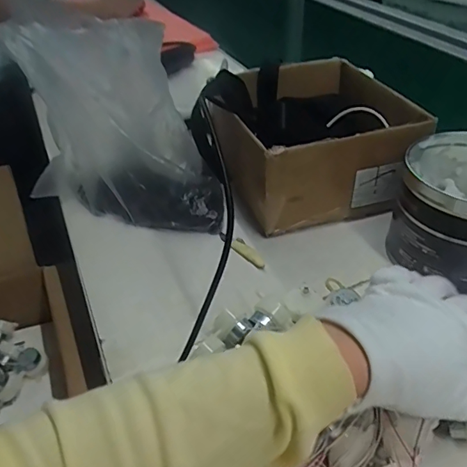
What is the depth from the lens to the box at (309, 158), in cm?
57.0
